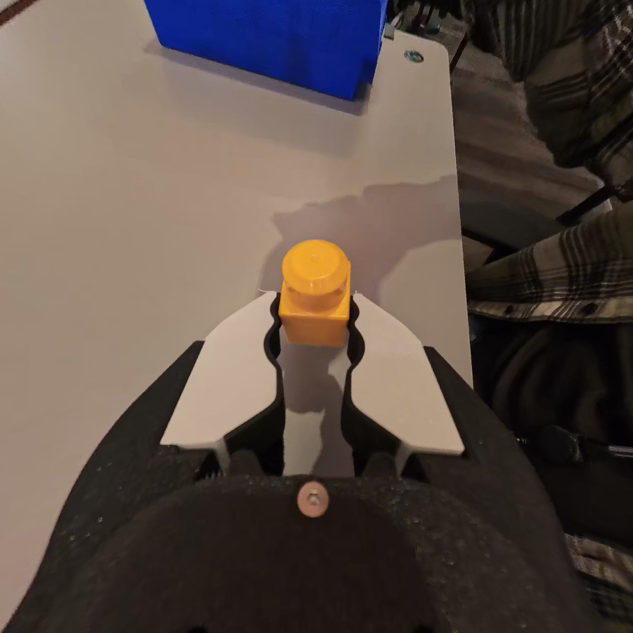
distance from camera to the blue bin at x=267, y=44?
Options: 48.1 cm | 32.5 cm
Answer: 32.5 cm
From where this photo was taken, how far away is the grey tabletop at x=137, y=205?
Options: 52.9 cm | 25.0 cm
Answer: 25.0 cm
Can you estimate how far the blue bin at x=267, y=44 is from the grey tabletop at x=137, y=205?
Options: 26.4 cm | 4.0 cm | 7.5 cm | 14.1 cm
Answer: 26.4 cm
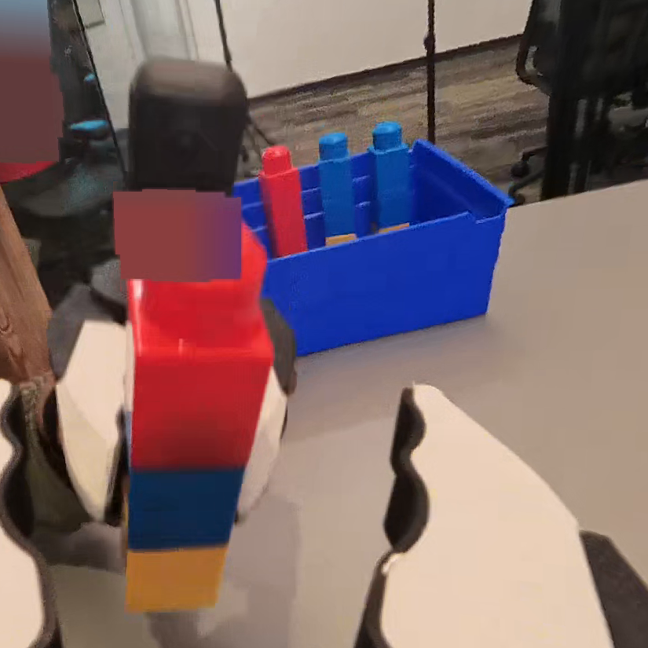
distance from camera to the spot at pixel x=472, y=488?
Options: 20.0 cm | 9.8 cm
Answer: 9.8 cm
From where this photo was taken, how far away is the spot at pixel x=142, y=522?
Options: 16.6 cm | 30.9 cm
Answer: 16.6 cm
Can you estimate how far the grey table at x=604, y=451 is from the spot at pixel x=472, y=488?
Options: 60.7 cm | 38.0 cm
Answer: 38.0 cm
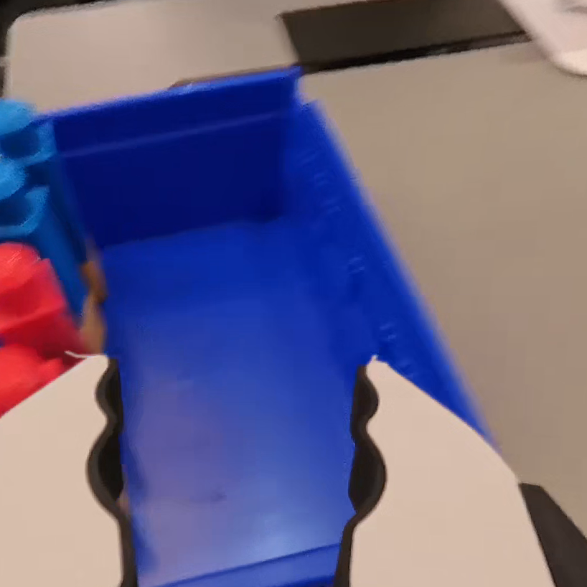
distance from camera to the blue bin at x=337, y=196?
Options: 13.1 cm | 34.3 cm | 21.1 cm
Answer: 34.3 cm
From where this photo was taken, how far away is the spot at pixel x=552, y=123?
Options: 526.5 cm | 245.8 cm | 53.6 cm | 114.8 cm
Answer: 53.6 cm
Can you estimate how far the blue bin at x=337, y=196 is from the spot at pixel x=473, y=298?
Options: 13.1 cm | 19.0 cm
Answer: 13.1 cm
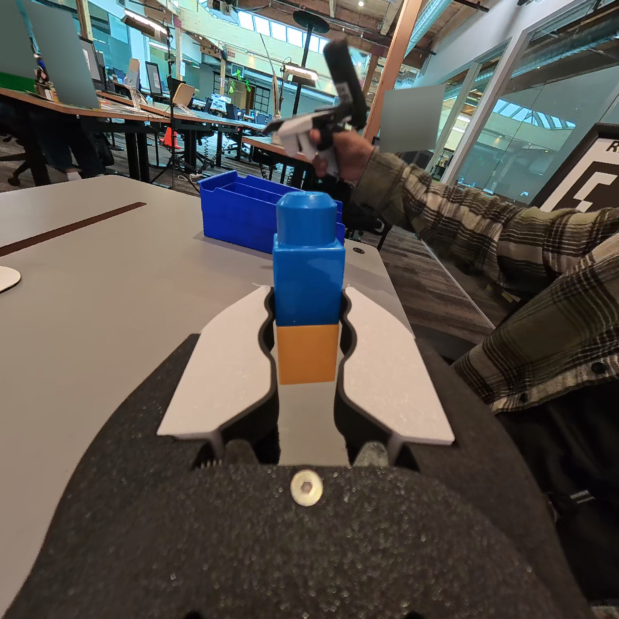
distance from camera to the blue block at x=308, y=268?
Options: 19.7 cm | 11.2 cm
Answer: 11.2 cm
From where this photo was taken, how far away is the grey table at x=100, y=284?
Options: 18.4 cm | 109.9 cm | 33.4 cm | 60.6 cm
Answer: 33.4 cm
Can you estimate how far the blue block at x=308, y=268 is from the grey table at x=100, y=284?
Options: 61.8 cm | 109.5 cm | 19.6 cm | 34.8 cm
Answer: 34.8 cm
